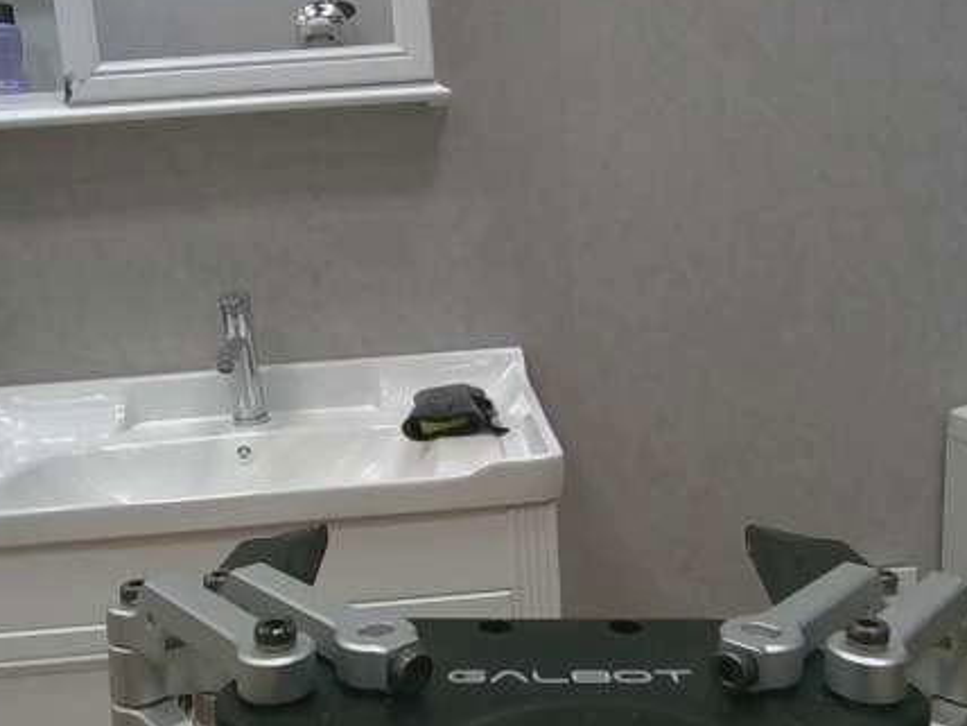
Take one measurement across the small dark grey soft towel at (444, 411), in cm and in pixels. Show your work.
Real span ≈ 11.2 cm
Edges: (410, 415), (494, 407)
Span in pixels = √((494 − 410)² + (415 − 407)²) = 84 px
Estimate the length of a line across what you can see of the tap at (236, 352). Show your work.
Real span ≈ 18.6 cm
Edges: (227, 295), (249, 422)
Span in pixels = √((249 − 227)² + (422 − 295)²) = 129 px
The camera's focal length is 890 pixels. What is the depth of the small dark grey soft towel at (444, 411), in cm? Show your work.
Distance = focal length × real span / span in pixels = 890 × 11.2 / 84 = 118.7 cm
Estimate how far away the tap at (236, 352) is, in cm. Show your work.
Distance = focal length × real span / span in pixels = 890 × 18.6 / 129 = 128.3 cm
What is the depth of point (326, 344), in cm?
132.4
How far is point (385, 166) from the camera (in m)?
1.284
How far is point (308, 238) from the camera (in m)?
1.295
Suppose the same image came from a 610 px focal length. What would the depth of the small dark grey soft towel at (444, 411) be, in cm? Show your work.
Distance = focal length × real span / span in pixels = 610 × 11.2 / 84 = 81.3 cm
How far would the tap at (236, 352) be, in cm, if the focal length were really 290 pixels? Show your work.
Distance = focal length × real span / span in pixels = 290 × 18.6 / 129 = 41.8 cm
